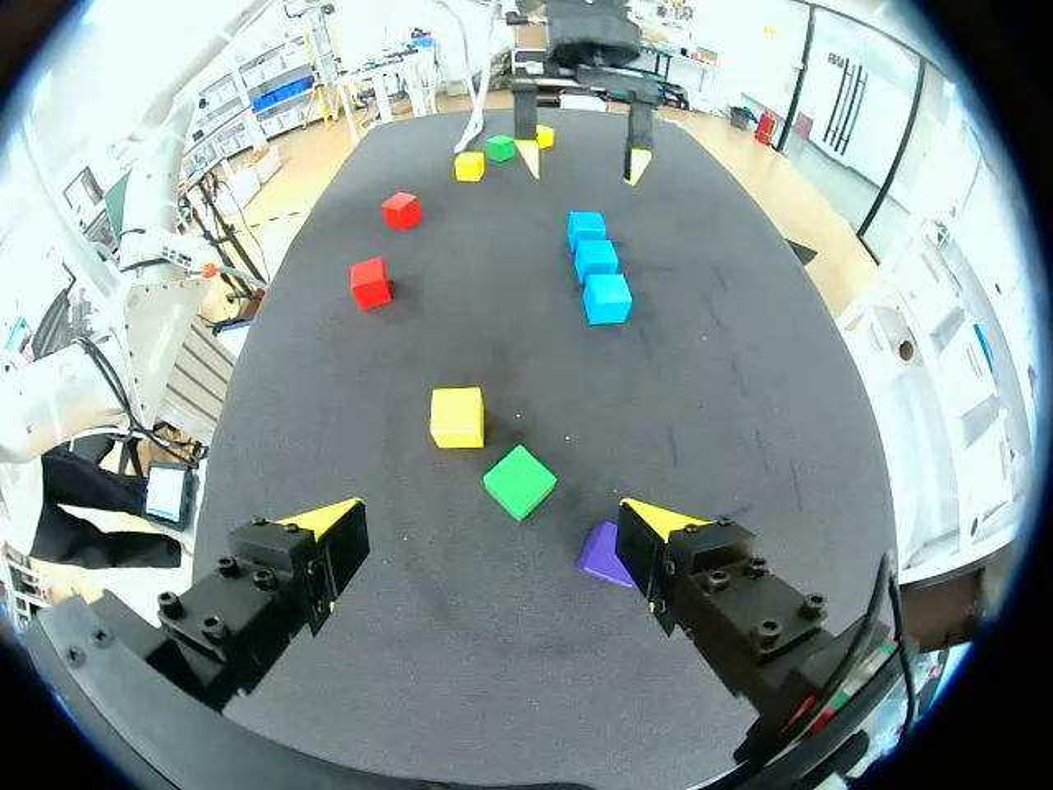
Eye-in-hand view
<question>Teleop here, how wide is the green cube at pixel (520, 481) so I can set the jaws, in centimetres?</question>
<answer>3.2</answer>
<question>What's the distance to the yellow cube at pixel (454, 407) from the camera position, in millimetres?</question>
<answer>210</answer>
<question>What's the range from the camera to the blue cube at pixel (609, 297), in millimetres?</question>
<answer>251</answer>
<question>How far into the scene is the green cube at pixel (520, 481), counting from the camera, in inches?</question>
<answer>7.4</answer>
